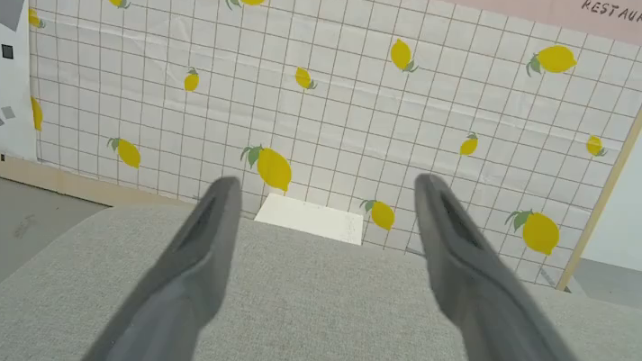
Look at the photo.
larger camera distance pixel (14, 326) or pixel (447, 13) - pixel (447, 13)
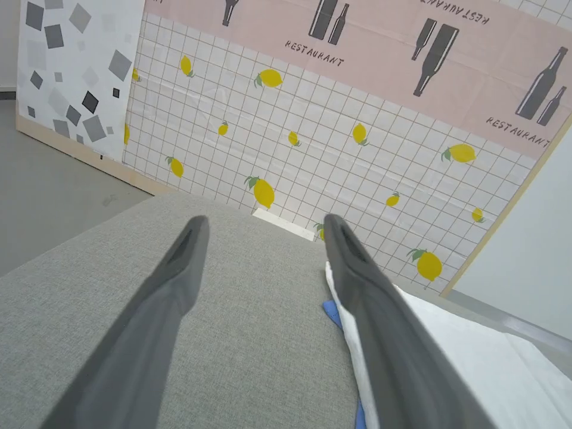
larger camera distance pixel (115, 64) or pixel (462, 341) - pixel (115, 64)
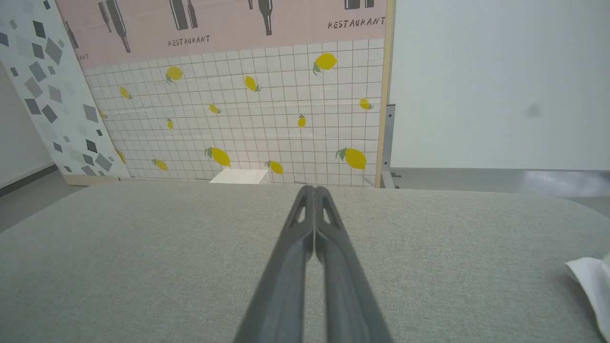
larger camera distance pixel (492, 202) or pixel (506, 179) - pixel (506, 179)
